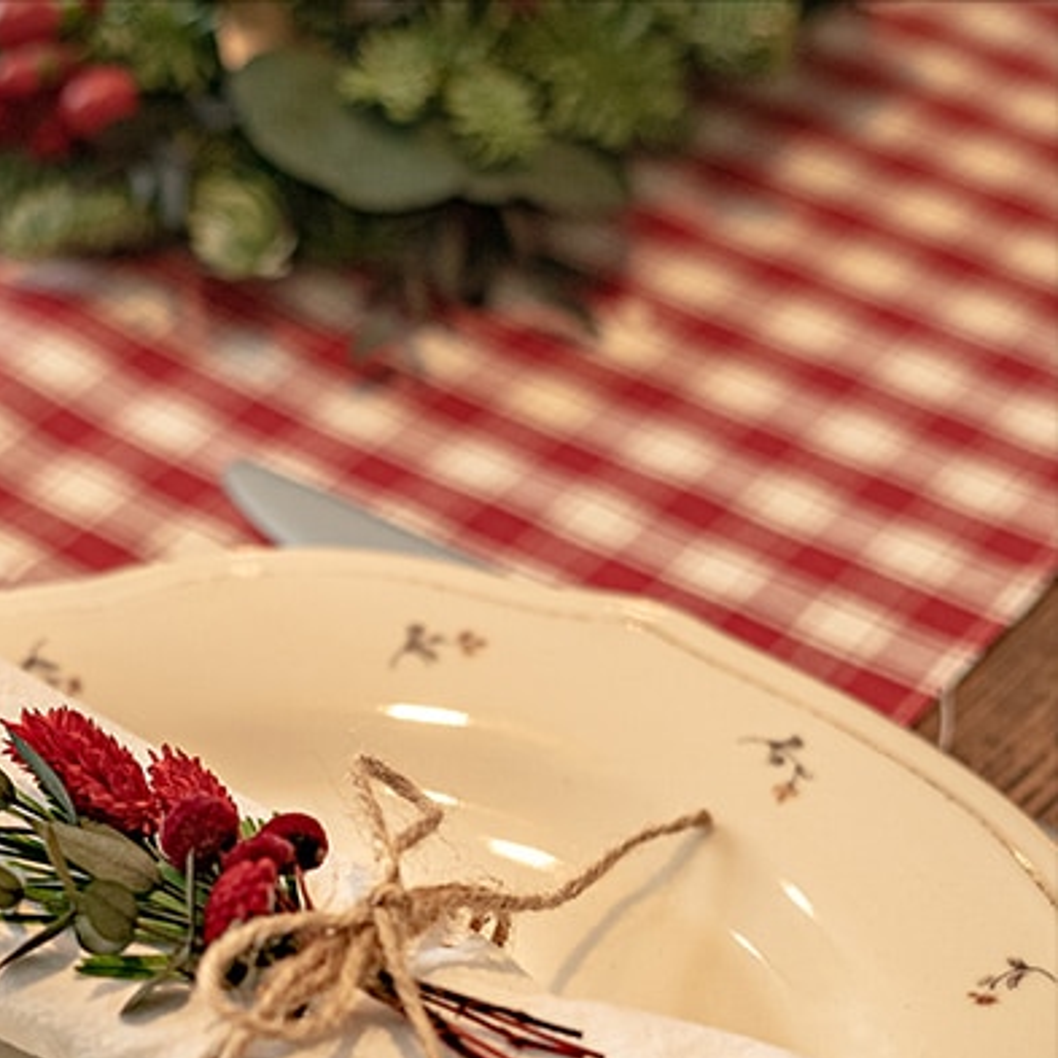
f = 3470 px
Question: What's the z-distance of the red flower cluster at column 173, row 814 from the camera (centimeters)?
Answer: That's 53.8 centimeters.

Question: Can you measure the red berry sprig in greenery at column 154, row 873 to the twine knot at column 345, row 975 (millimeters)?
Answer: Roughly 39 millimeters.

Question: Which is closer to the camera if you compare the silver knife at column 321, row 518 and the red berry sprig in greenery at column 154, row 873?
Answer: It looks like the red berry sprig in greenery is nearer.

